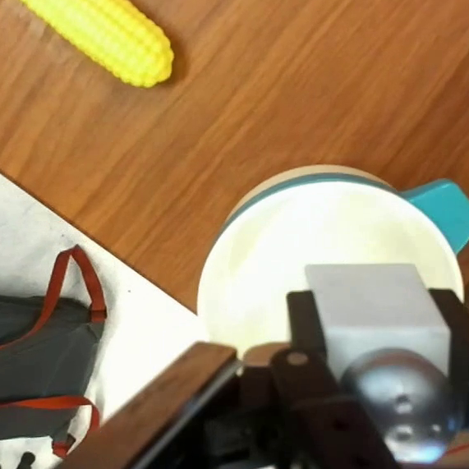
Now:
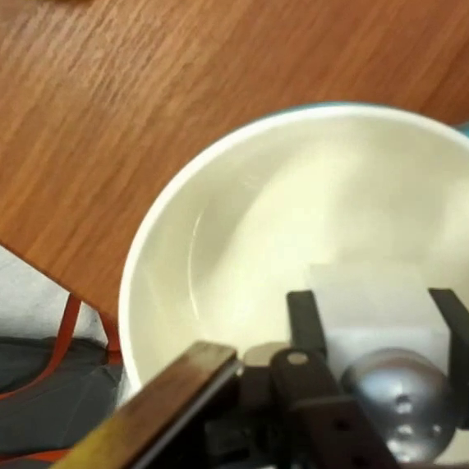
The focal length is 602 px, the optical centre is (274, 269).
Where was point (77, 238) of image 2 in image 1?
[150, 238]
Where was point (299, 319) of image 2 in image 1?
moved
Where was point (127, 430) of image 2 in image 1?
on the gripper
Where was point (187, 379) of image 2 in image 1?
on the gripper
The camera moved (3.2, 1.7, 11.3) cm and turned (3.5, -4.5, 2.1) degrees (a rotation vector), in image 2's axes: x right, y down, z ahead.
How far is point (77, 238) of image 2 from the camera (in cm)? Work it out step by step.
In image 1: (150, 238)
Lens distortion: small
With the camera's turn undone = (150, 238) rotated by (-3.5, 4.5, -2.1) degrees = (198, 279)
Parallax in x = 198 - 77 = 121 px
Pixels from centre = 198 - 274 = -76 px
Depth = (focal length · move right - pixels from centre · move ahead) / parallax = (602 · 3.2 - (-76) · 11.3) / 121 = (1926.4 - (-858.8)) / 121 = 2785.2 / 121 = 23.0 cm
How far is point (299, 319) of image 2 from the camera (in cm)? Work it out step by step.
In image 1: it moved, so can't triangulate
Depth by eye ≈ 15.0 cm
